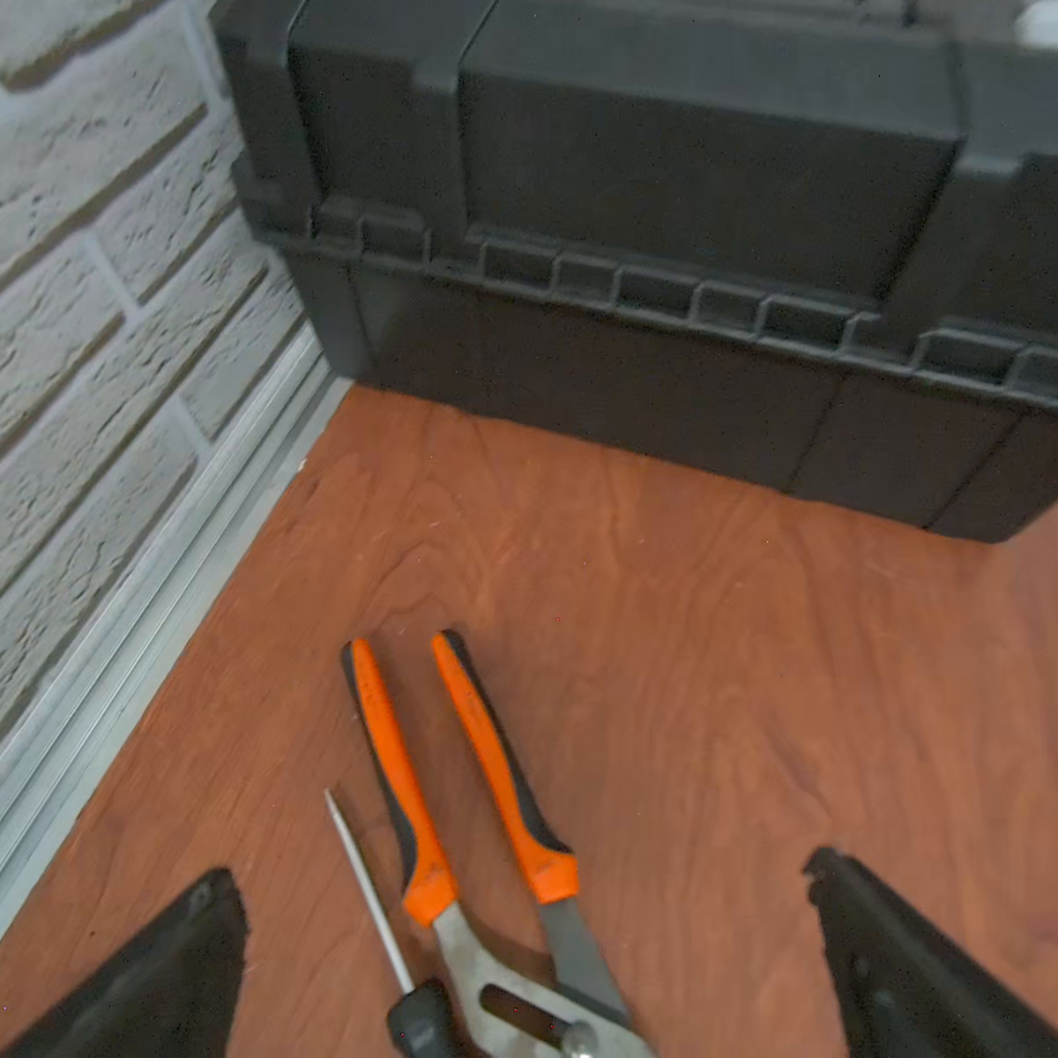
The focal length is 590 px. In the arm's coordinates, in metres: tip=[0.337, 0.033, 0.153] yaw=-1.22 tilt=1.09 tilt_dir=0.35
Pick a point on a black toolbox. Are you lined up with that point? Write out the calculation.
Black toolbox: at (755, 274)
Spot straight below the gripper: (536, 948)
Gap right in the image ≈ 0.085 m
Gap up in the image ≈ 0.199 m
Image right, in the arm's axes = (cos(yaw), sin(yaw)) = (cos(-1.22), sin(-1.22)) = (0.344, -0.939)
Image up, in the arm's axes = (-sin(yaw), cos(yaw)) = (0.939, 0.344)
Move = gap right × image right + gap up × image up = 0.085 × (0.344, -0.939) + 0.199 × (0.939, 0.344) = (0.216, -0.011) m
Target = tip + move = (0.337, 0.033) + (0.216, -0.011) = (0.553, 0.022) m
Length of the move = √(0.216² + (-0.011)²) = 0.216 m
Lined up (within 0.02 m)? 0.216 ≥ 0.02, so no
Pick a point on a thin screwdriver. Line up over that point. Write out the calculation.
Thin screwdriver: at (372, 888)
Spot straight below the gripper: (536, 948)
Gap right in the image ≈ -0.065 m
Gap up in the image ≈ 0.018 m
Image right, in the arm's axes = (cos(yaw), sin(yaw)) = (cos(-1.22), sin(-1.22)) = (0.344, -0.939)
Image up, in the arm's axes = (-sin(yaw), cos(yaw)) = (0.939, 0.344)
Move = gap right × image right + gap up × image up = -0.065 × (0.344, -0.939) + 0.018 × (0.939, 0.344) = (-0.005, 0.067) m
Target = tip + move = (0.337, 0.033) + (-0.005, 0.067) = (0.332, 0.100) m
Length of the move = √((-0.005)² + 0.067²) = 0.067 m
Lined up before moving (within 0.02 m)? 0.067 ≥ 0.02, so no
